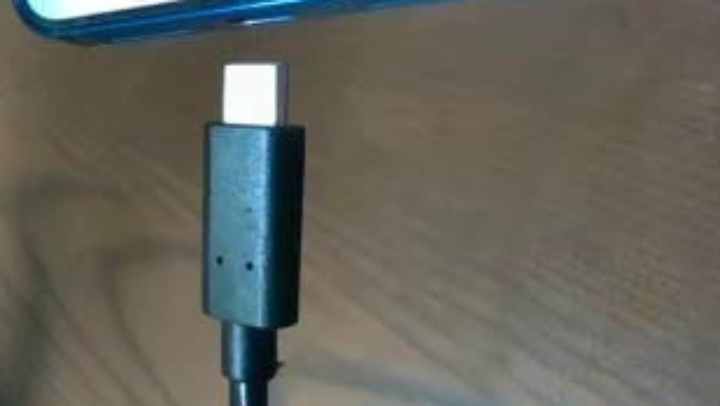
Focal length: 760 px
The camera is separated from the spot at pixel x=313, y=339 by 307 millimeters.
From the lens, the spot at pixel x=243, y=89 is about 89 millimeters away.
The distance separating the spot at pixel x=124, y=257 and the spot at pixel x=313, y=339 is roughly 116 millimeters.
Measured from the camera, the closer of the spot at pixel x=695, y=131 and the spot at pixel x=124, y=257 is the spot at pixel x=695, y=131.
